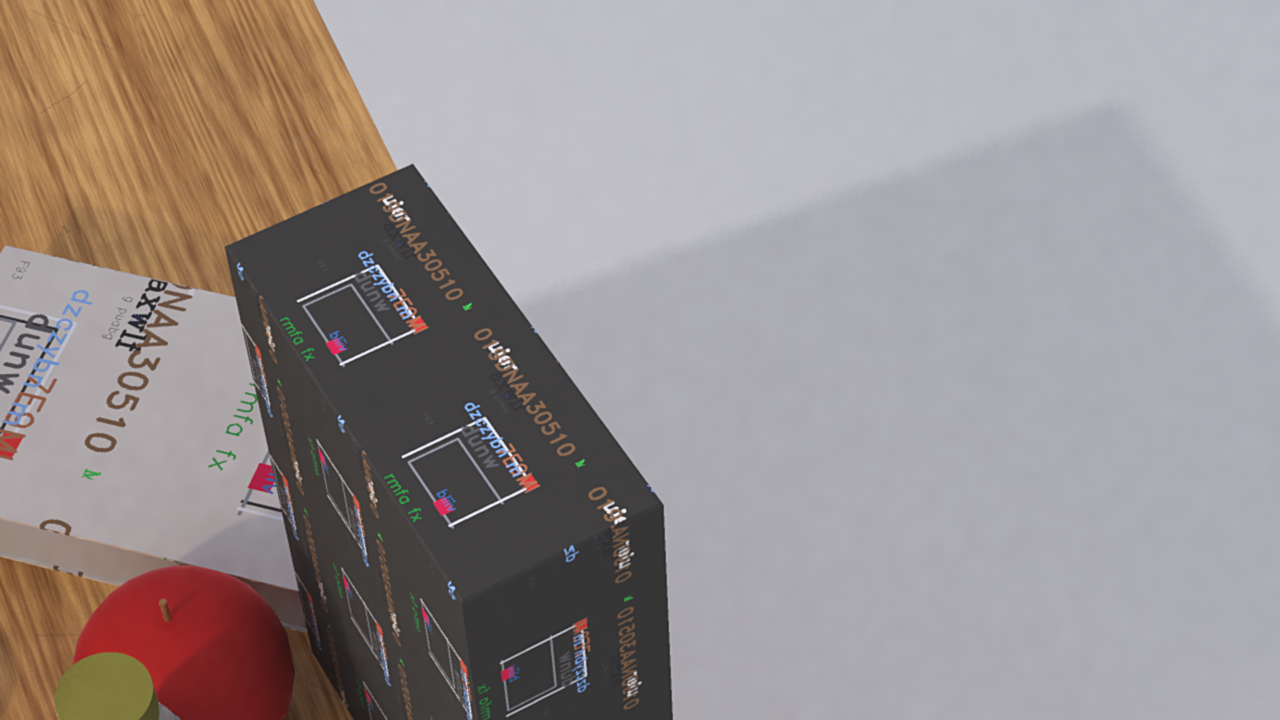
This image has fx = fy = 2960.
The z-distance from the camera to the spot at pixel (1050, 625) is 205.7 centimetres.
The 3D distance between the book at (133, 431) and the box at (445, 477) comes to 29.3 centimetres.
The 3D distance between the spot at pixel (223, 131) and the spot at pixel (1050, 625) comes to 99.1 centimetres.
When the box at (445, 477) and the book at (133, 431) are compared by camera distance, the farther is the book.
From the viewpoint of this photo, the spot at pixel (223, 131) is 122.3 centimetres away.
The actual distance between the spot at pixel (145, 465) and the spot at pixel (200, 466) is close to 2.0 centimetres.
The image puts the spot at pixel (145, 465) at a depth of 108.3 centimetres.
